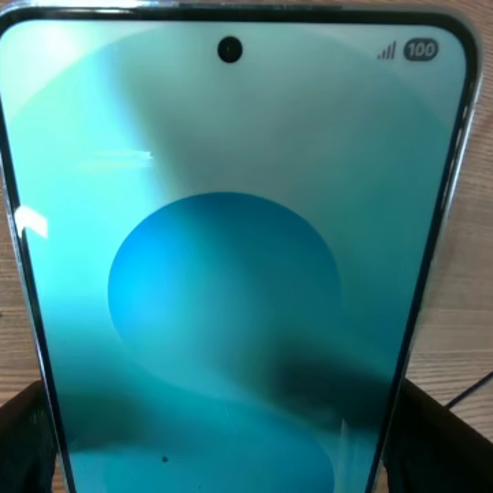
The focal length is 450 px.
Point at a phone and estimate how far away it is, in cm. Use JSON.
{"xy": [230, 138], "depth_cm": 6.8}
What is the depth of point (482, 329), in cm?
33.4
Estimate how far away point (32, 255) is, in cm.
7.6
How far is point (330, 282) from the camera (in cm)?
7.8
